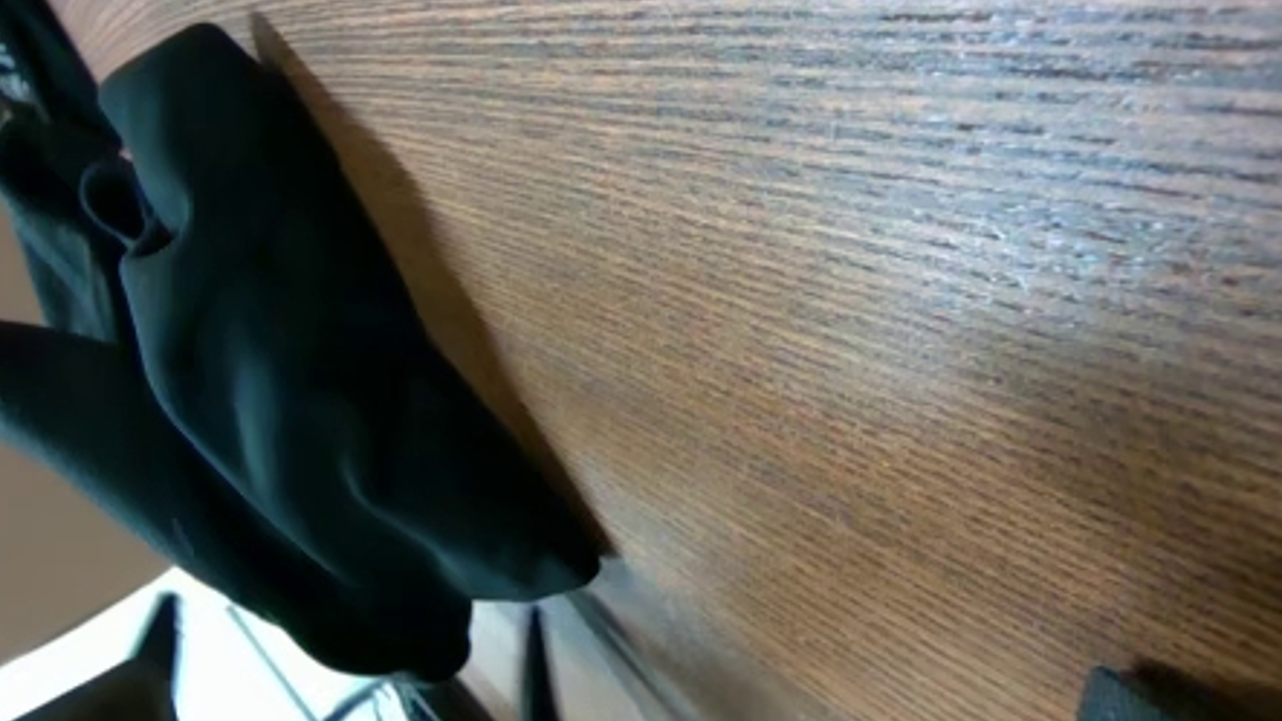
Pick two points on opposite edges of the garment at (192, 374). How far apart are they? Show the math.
Physical size ≈ 18.5 cm
Edge pixels: (24, 122), (390, 671)
Apparent size = √((390 − 24)² + (671 − 122)²) = 660 px
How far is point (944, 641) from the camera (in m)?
0.119
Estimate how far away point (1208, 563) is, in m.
0.078
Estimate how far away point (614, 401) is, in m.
0.161
